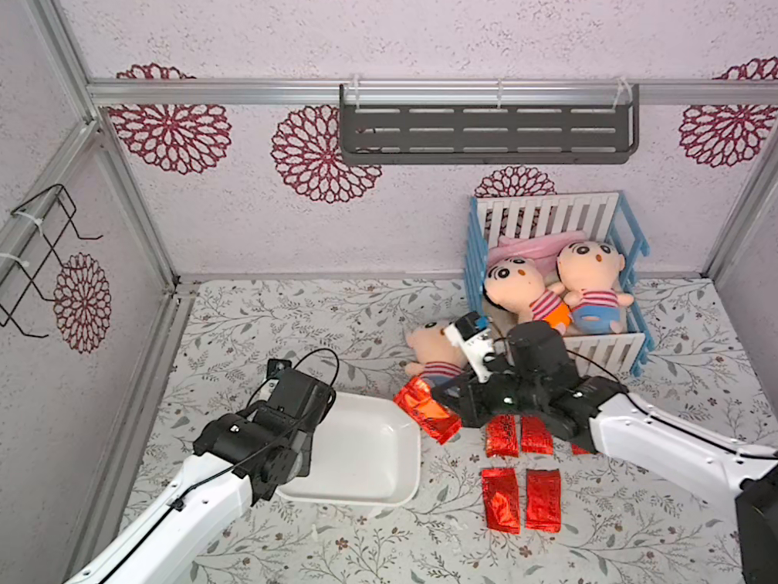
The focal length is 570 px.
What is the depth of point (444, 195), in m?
1.138
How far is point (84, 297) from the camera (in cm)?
97.9
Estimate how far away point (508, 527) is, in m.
0.898
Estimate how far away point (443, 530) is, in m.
0.890
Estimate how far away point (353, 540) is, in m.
0.885
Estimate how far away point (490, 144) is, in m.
0.963
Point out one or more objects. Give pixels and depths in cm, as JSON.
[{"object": "plush doll blue pants crib", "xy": [593, 269], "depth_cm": 102.7}, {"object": "pink pillow in crib", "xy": [542, 249], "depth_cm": 113.6}]
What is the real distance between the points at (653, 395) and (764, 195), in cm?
44.1
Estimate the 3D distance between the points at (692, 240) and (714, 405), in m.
0.380
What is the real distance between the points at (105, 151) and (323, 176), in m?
0.380
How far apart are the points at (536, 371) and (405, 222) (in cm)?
59.2
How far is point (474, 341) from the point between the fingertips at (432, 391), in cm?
12.0
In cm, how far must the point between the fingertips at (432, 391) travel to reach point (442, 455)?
17.5
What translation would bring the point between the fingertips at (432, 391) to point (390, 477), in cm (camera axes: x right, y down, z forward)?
-6.7, 15.1, 9.1
